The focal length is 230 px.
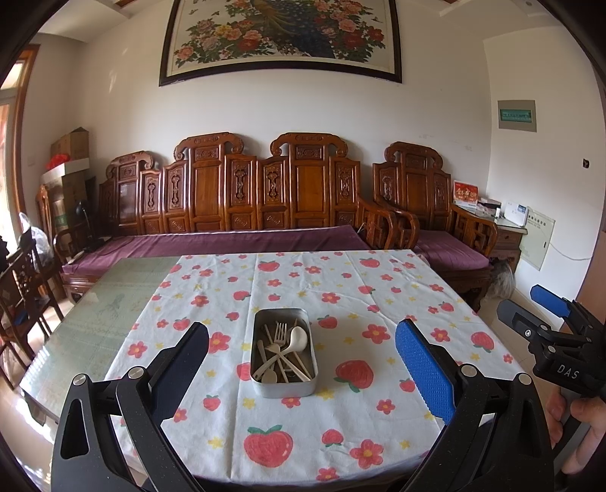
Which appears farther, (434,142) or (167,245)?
(434,142)

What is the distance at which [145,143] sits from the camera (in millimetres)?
1318

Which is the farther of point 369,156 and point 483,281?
point 369,156

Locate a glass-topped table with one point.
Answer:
(114, 302)

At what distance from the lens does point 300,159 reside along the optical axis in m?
1.456

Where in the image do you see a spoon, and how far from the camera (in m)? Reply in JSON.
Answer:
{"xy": [297, 337], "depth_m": 0.468}

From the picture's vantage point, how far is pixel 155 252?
46.39 inches

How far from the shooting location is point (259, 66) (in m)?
1.176

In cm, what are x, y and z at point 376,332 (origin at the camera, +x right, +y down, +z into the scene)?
(18.4, 18.5, 53.8)

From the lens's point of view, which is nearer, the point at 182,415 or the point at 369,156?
the point at 182,415

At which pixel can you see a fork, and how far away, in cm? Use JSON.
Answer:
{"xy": [279, 332], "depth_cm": 50.8}

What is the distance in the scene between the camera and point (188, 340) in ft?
0.297

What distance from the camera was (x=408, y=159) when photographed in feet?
4.876

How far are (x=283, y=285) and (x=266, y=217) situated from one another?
0.895 meters

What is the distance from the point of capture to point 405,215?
3.588 ft

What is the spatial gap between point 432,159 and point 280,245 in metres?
1.347

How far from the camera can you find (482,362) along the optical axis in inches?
15.79

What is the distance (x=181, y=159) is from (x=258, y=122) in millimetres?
599

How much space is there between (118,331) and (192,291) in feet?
0.908

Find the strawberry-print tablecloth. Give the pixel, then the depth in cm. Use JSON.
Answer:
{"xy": [341, 299], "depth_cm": 66.1}

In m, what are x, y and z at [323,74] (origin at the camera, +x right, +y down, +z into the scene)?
(0.146, -1.274, 1.246)

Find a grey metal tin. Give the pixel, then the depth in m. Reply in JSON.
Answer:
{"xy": [283, 385], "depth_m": 0.353}
